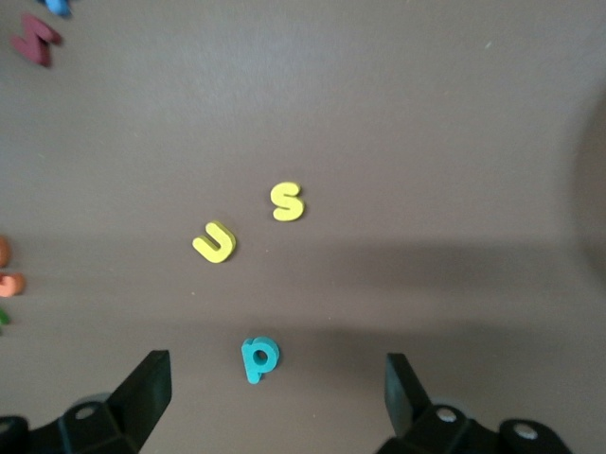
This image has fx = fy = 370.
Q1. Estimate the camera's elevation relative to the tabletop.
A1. around 241 millimeters

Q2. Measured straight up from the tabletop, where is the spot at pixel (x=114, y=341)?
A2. around 0 millimeters

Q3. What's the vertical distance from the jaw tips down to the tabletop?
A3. around 93 millimeters

